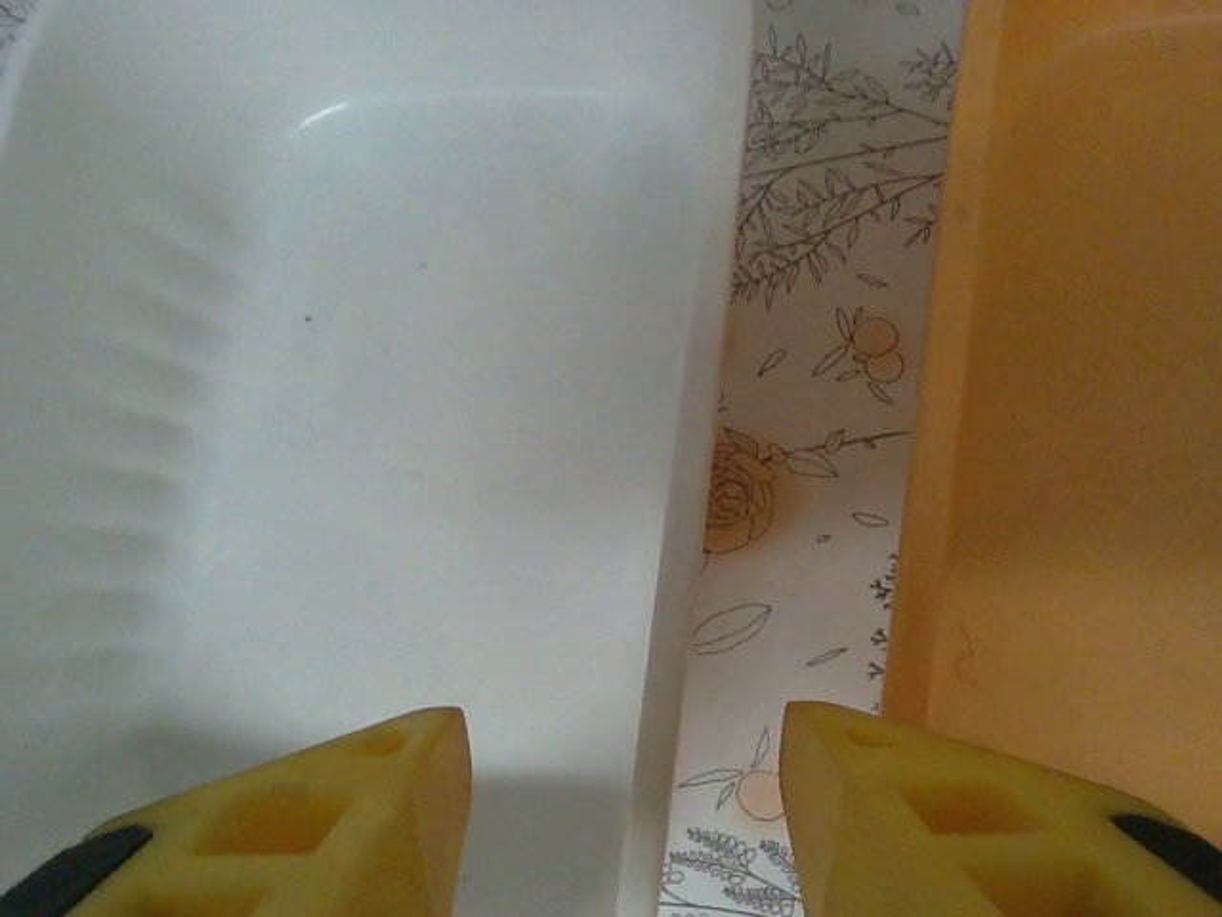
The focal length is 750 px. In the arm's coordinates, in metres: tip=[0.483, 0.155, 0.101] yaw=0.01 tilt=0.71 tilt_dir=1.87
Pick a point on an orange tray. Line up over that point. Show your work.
Orange tray: at (1089, 383)
Spot straight below the gripper: (704, 695)
Offset right in the image ≈ 0.087 m
Offset up in the image ≈ 0.065 m
Image right, in the arm's axes = (cos(yaw), sin(yaw)) = (cos(0.01), sin(0.01)) = (1.000, 0.010)
Image up, in the arm's axes = (-sin(yaw), cos(yaw)) = (-0.010, 1.000)
Move = offset right × image right + offset up × image up = 0.087 × (1.000, 0.010) + 0.065 × (-0.010, 1.000) = (0.086, 0.066) m
New position = tip + move = (0.483, 0.155) + (0.086, 0.066) = (0.569, 0.221) m
Distance to move = √(0.086² + 0.066²) = 0.108 m
Lined up to begin with (within 0.02 m)? 0.108 ≥ 0.02, so no
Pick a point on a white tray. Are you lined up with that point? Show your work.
White tray: at (382, 383)
Spot straight below the gripper: (704, 695)
Offset right in the image ≈ -0.082 m
Offset up in the image ≈ 0.080 m
Image right, in the arm's axes = (cos(yaw), sin(yaw)) = (cos(0.01), sin(0.01)) = (1.000, 0.010)
Image up, in the arm's axes = (-sin(yaw), cos(yaw)) = (-0.010, 1.000)
Move = offset right × image right + offset up × image up = -0.082 × (1.000, 0.010) + 0.080 × (-0.010, 1.000) = (-0.083, 0.079) m
New position = tip + move = (0.483, 0.155) + (-0.083, 0.079) = (0.400, 0.234) m
Distance to move = √((-0.083)² + 0.079²) = 0.115 m
Lined up (within 0.02 m)? 0.115 ≥ 0.02, so no
